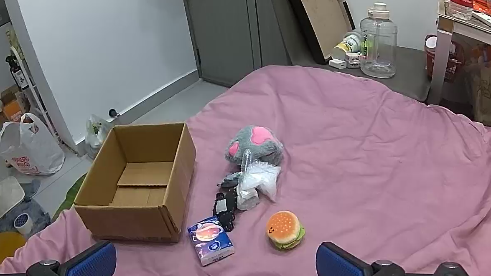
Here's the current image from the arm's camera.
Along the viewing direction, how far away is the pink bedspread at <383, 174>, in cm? around 48.5 cm
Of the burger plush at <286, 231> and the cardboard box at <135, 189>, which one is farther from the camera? the cardboard box
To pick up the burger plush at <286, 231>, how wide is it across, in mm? around 48 mm
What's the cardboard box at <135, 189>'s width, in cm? around 17.5 cm
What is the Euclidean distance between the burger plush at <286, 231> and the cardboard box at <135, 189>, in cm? around 29.5 cm
